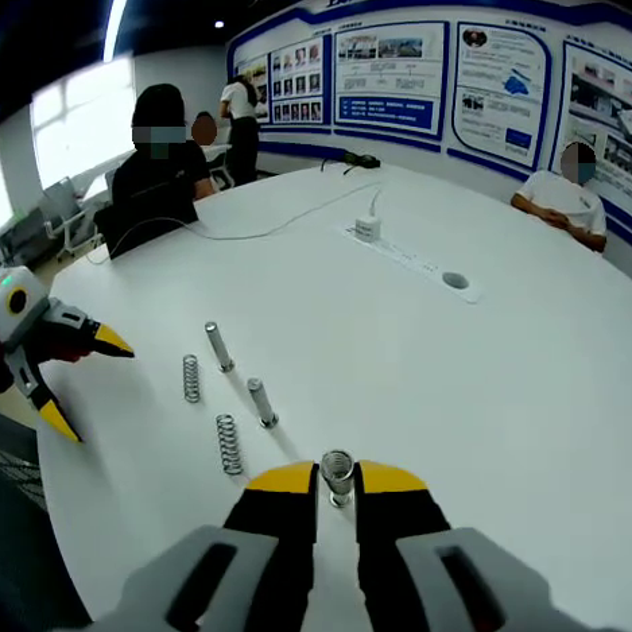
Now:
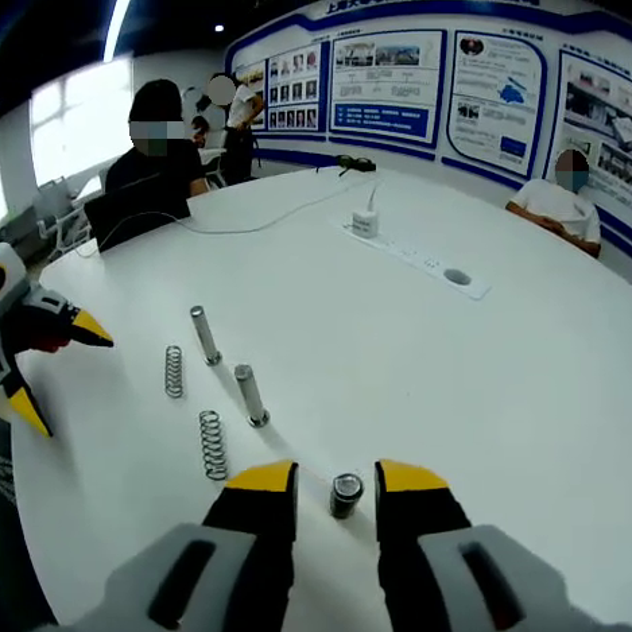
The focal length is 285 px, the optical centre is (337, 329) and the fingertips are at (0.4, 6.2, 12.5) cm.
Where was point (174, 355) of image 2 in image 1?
[191, 363]
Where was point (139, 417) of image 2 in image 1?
[161, 421]
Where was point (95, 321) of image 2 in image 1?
[115, 334]
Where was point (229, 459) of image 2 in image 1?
[244, 457]
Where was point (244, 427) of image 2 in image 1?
[256, 428]
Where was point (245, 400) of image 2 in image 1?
[257, 406]
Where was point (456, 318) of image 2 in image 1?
[452, 323]
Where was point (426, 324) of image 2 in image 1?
[423, 330]
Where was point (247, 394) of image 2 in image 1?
[258, 402]
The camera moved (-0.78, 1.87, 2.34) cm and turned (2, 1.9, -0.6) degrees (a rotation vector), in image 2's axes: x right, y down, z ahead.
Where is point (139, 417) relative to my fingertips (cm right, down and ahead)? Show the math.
Match in image 1: (161, 421)
Lens distortion: significant, but it mostly cancels in the depth
Without the rotation = (161, 421) rotated by (-2, -1.9, 0.6) degrees = (144, 432)
Parallax in y = 432 − 417 = 15 px
Pixels from centre = 432 − 329 = 103 px
Depth = (focal length × move down − pixels from centre × move ahead) / parallax = (285 × 1.87 − 103 × 2.34) / 15 = (532.95 − 241.02) / 15 = 291.93 / 15 = 19.5 cm
Right of the camera ≈ -17.3 cm
Down from the camera ≈ 7.6 cm
From the fingertips = (right, down, depth) − fingertips = (-17.3, 7.6, 19.5) − (0.4, 6.2, 12.5) = (-17.7, 1.4, 7.0) cm
Would the fingertips close on that exact spot? no
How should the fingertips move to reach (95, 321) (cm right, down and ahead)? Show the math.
Match in image 1: (115, 334)
Lens distortion: too large to triangulate
Depth ≈ 19.0 cm
Right of the camera ≈ -22.3 cm
Down from the camera ≈ -0.7 cm
From the fingertips = (right, down, depth) − fingertips = (-22.3, -0.7, 19.0) − (0.4, 6.2, 12.5) = (-22.7, -6.9, 6.5) cm
Would the fingertips close on that exact spot? no
